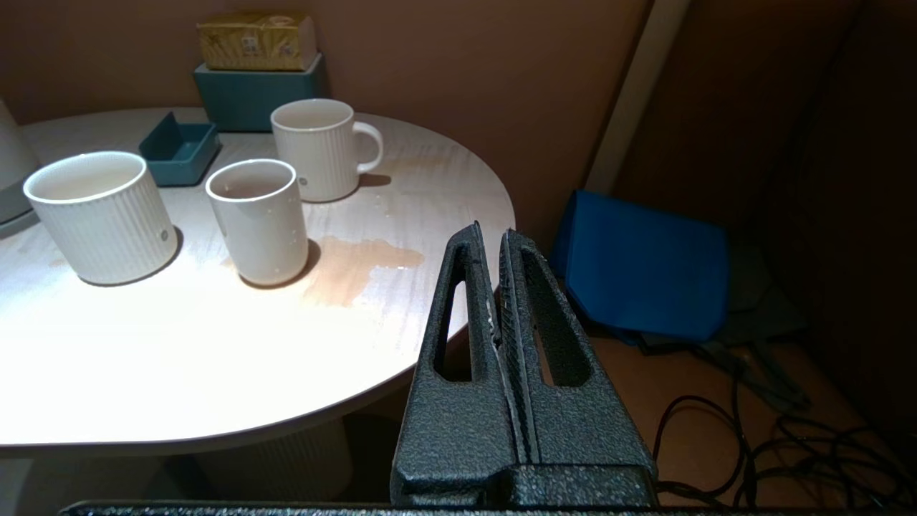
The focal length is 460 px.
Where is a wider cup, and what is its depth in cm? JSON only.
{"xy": [101, 216], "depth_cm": 39.2}
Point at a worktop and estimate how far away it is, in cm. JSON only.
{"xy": [215, 344], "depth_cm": 38.4}
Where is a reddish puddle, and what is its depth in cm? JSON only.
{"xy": [354, 267], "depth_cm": 47.1}
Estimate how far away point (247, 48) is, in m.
0.62
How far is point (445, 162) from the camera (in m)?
0.66
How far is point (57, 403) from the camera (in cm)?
33.5
